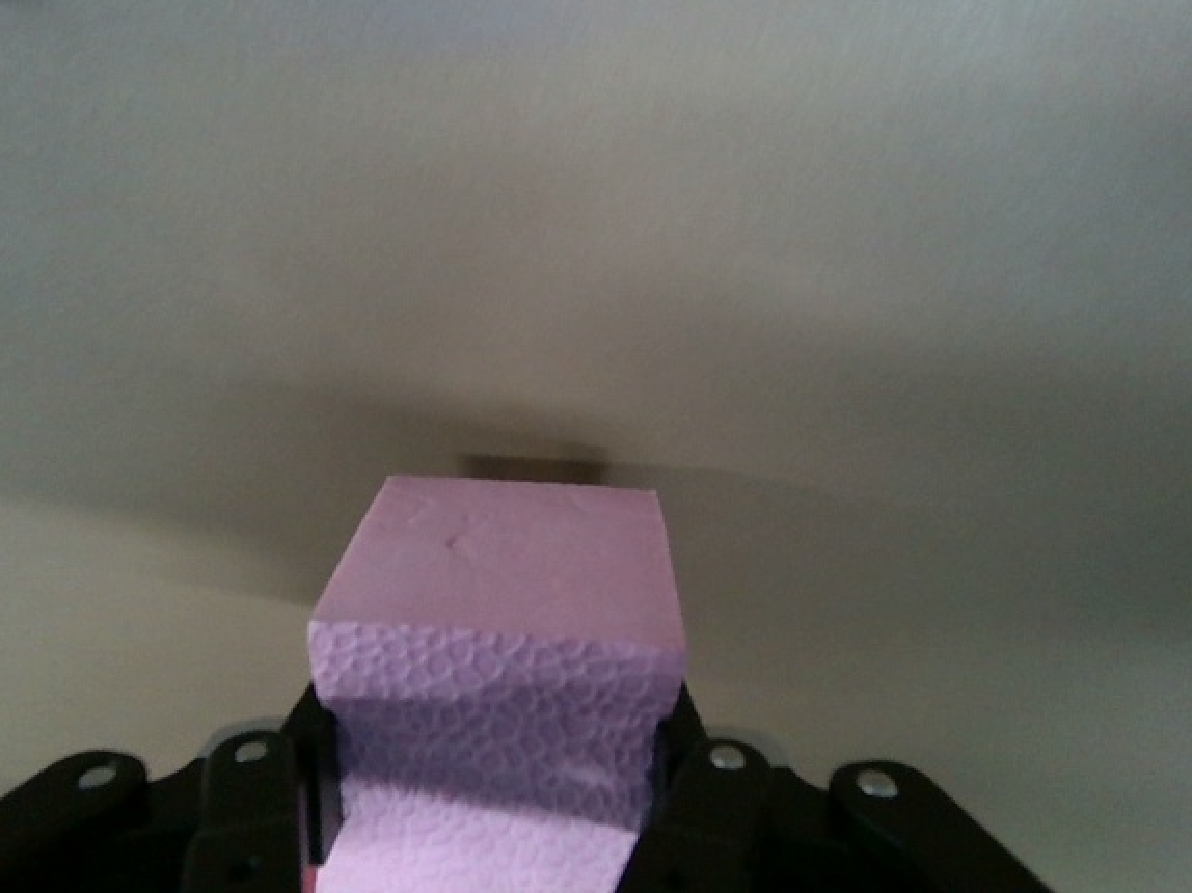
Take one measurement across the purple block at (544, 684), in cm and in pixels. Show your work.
Physical span: about 5.9 cm
Endpoints: (316, 684), (680, 684)
Span in pixels = 680 - 316 = 364 px
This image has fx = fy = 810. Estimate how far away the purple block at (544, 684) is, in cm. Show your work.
Depth = focal length * physical span / span in pixels = 810 * 5.9 / 364 = 13.1 cm
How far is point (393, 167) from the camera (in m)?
0.17
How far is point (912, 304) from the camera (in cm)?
17.9
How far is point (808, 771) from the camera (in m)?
0.25
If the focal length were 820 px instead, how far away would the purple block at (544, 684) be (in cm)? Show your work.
Depth = focal length * physical span / span in pixels = 820 * 5.9 / 364 = 13.3 cm
